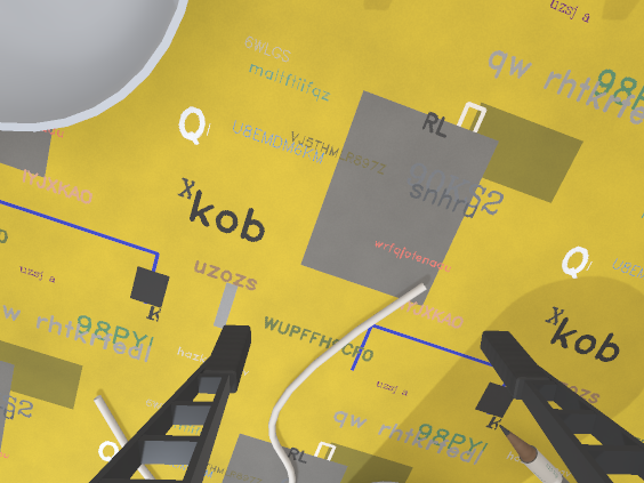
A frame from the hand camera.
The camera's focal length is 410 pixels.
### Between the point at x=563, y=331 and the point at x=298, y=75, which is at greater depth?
the point at x=563, y=331

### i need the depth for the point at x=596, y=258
roughly 211mm

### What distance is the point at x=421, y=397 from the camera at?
roughly 235mm

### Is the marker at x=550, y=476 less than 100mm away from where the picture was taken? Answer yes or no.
no

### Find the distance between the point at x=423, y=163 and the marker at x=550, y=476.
roughly 194mm

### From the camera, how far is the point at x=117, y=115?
roughly 194mm

